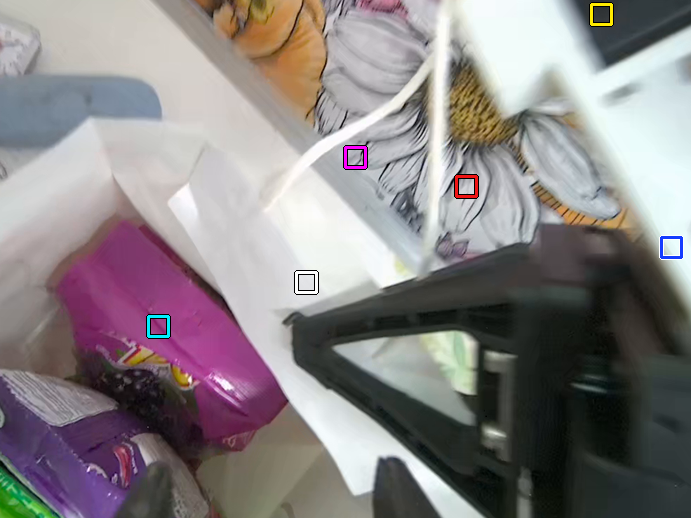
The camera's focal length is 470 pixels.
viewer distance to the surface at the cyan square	240 mm
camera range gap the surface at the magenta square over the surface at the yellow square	527 mm
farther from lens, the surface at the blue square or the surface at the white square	The surface at the white square
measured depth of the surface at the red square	570 mm
